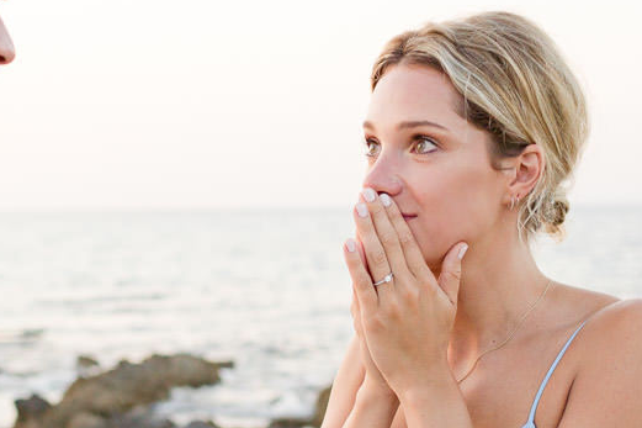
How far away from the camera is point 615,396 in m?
2.57

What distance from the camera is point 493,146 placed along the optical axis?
9.44 ft

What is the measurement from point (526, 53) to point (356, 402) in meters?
1.06

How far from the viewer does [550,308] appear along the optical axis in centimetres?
297

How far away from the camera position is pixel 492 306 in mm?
3065

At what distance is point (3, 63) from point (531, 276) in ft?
5.68

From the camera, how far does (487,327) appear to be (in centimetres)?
308

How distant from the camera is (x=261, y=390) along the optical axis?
73.8 feet

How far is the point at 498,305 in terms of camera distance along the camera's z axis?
121 inches

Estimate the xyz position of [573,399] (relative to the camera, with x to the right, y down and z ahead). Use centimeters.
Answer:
(62, 46, 264)

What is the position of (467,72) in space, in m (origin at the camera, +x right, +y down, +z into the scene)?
(0.38, -0.37, 2.84)

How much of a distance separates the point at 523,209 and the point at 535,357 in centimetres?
46

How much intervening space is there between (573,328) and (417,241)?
470 mm

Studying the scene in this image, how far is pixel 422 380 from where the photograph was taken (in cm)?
262

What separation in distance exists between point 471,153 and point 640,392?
750mm

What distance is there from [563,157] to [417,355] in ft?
2.66

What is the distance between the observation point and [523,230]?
124 inches

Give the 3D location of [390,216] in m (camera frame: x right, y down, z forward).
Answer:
(0.18, 0.01, 2.79)
